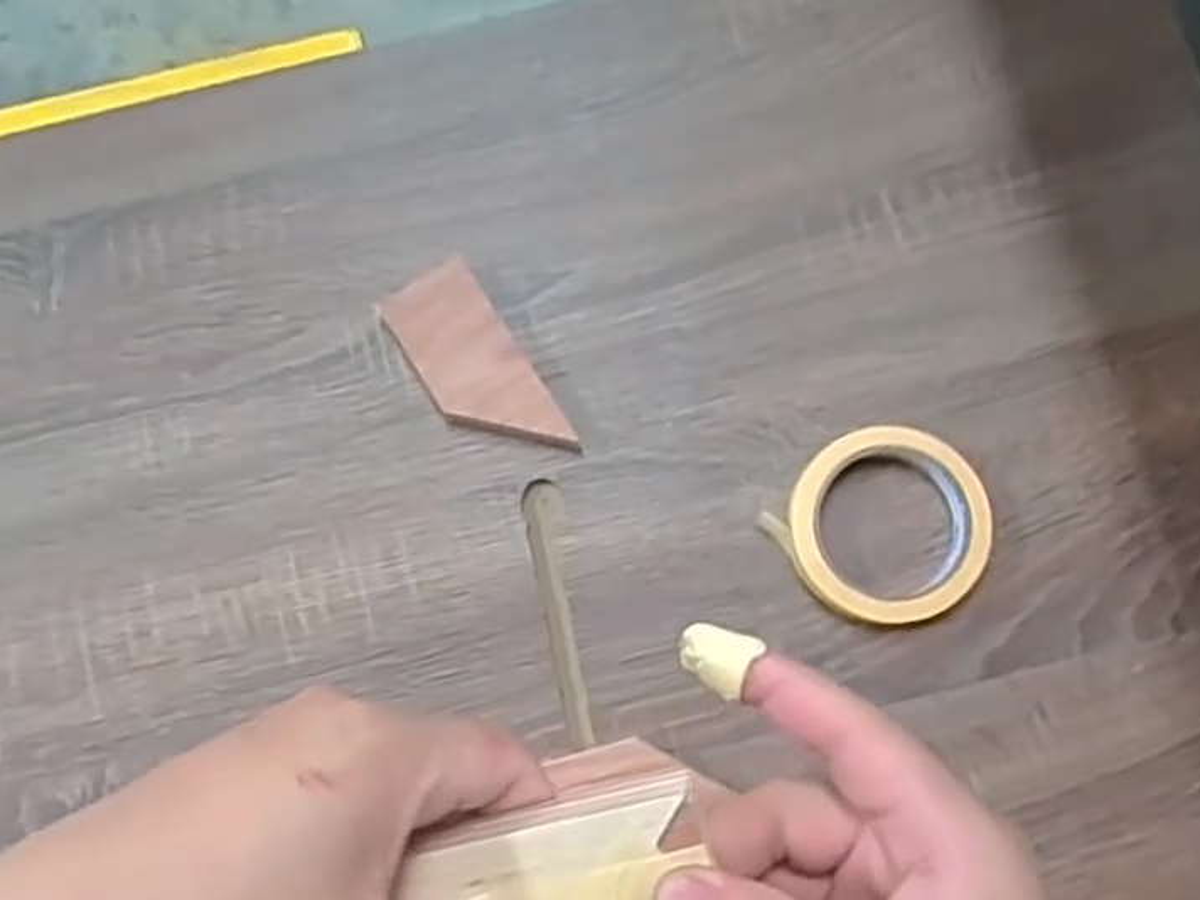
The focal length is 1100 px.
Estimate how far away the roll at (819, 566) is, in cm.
57.2
